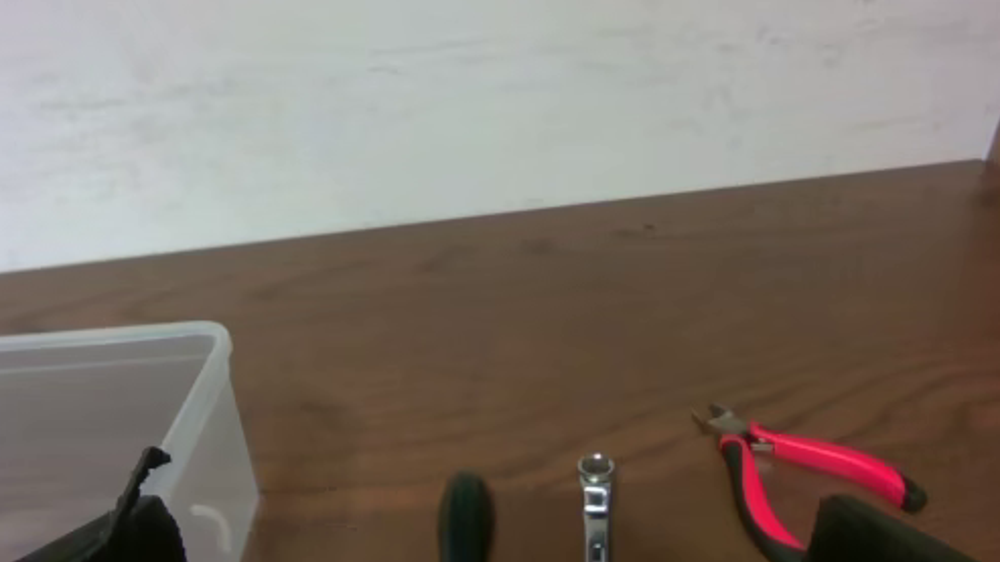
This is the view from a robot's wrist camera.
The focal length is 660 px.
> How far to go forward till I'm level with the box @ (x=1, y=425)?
18.0 cm.
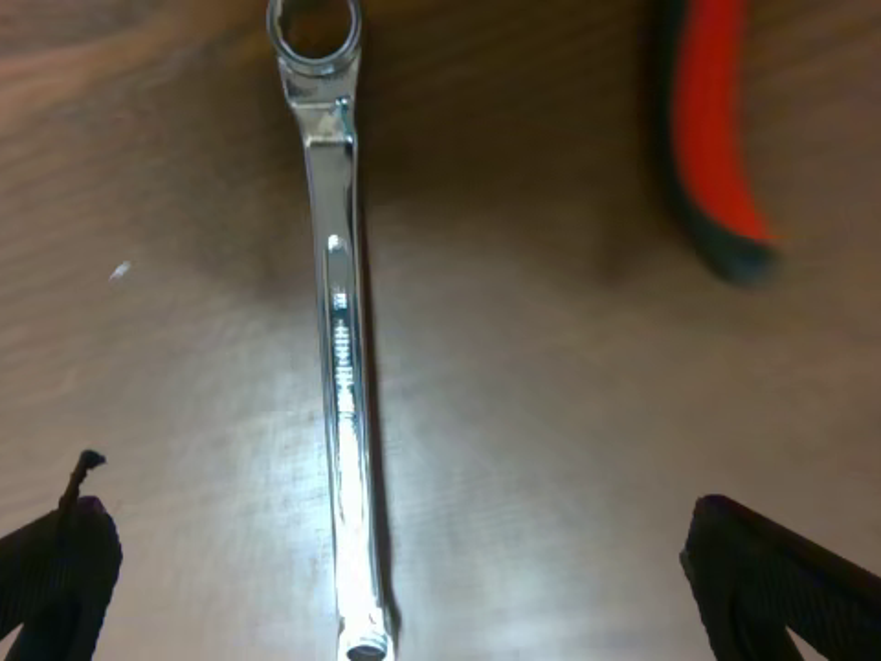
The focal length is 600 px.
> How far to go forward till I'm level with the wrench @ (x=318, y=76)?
5.7 cm.
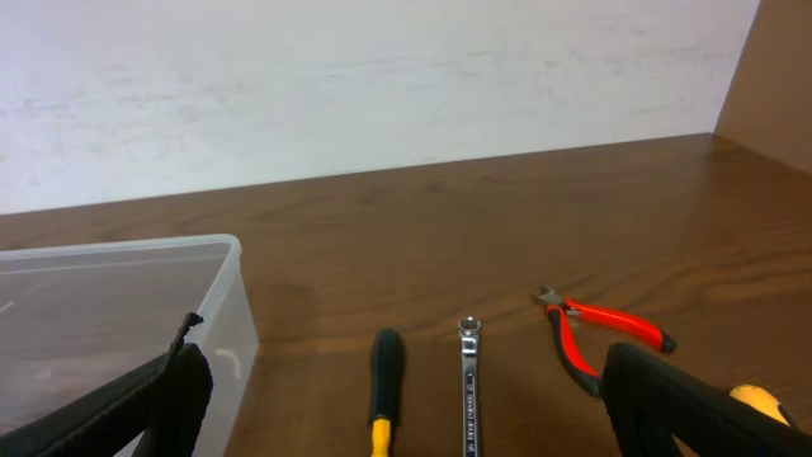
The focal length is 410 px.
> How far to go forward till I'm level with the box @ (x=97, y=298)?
17.8 cm.
